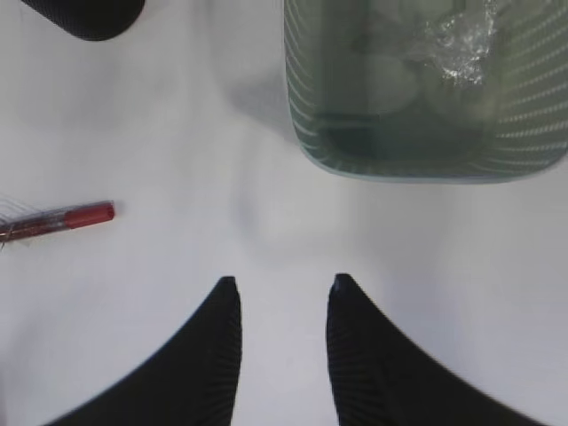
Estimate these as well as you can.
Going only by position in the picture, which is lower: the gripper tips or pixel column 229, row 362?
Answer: In the picture, pixel column 229, row 362 appears lower than the gripper tips.
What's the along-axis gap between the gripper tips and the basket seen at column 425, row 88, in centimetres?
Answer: 21.1 cm or so.
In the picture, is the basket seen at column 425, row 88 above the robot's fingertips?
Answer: Yes.
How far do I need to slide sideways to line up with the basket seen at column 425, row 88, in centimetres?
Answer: From here, 10.6 cm to the right.
